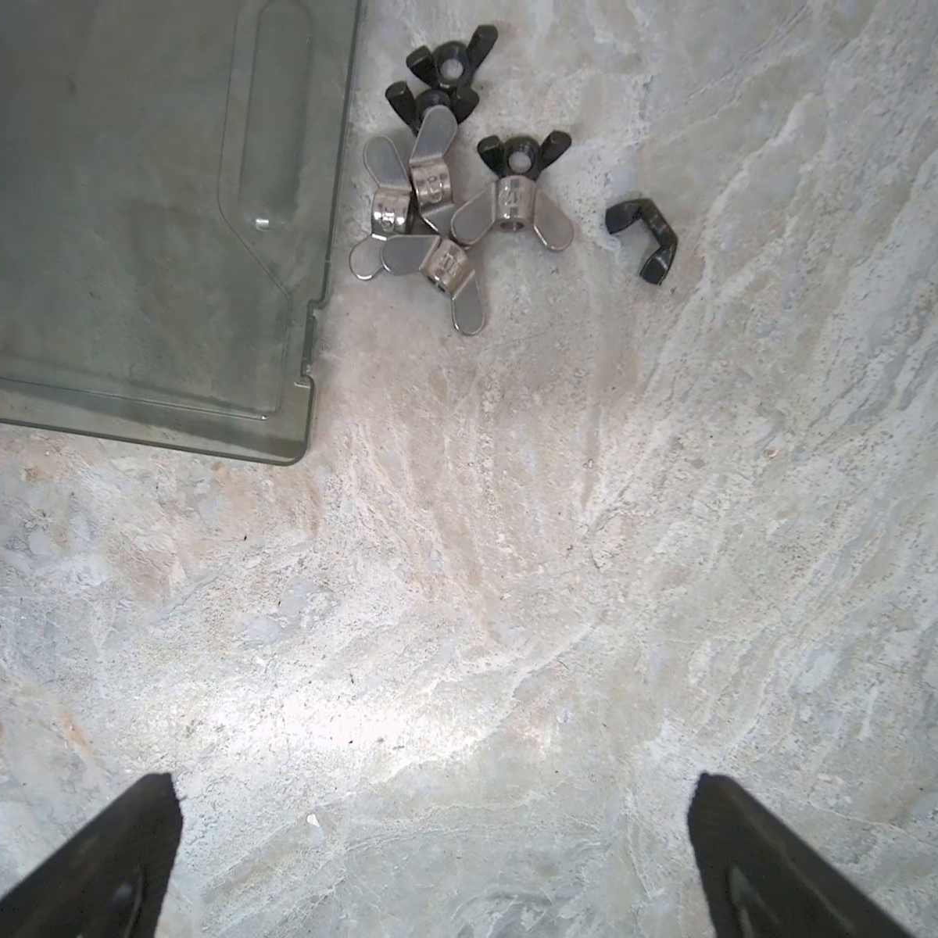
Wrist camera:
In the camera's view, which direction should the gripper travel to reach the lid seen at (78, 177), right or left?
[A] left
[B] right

[A]

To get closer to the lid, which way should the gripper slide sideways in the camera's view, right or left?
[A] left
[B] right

[A]

